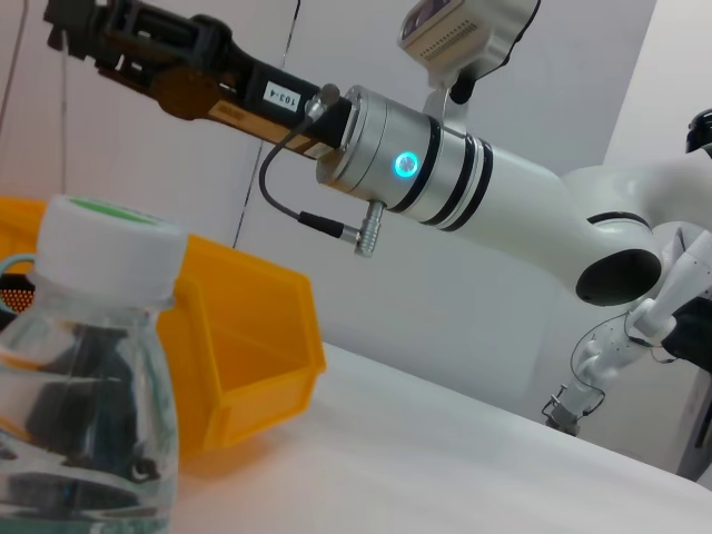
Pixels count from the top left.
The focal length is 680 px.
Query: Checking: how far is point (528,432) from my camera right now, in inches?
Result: Roughly 28.1 in
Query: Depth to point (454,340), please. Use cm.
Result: Roughly 81.1 cm
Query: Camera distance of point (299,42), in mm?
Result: Roughly 811 mm
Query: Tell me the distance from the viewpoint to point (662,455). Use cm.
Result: Roughly 228.9 cm
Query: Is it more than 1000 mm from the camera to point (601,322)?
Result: Yep
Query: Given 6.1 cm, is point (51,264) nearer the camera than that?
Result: Nope
